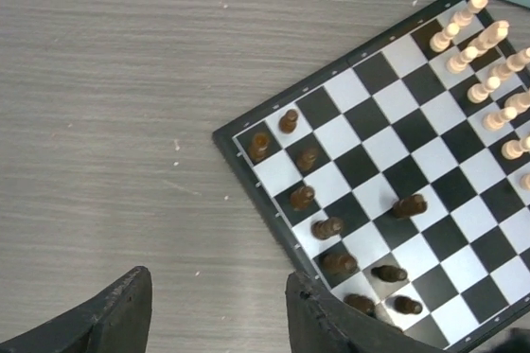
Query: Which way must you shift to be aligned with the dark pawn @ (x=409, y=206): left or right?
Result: Going by the photo, right.
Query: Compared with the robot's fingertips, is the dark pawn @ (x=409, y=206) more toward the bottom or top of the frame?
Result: The dark pawn @ (x=409, y=206) is closer to the top edge than the robot's fingertips.
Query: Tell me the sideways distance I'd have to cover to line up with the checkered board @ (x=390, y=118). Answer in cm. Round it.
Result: Probably 15 cm right.
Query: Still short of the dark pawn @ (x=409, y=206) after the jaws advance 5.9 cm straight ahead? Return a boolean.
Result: true
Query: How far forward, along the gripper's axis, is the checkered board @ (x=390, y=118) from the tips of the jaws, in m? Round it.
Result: 0.23 m along the approach axis.
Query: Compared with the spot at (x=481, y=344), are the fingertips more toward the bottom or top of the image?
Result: The fingertips are closer to the top edge than the spot at (x=481, y=344).
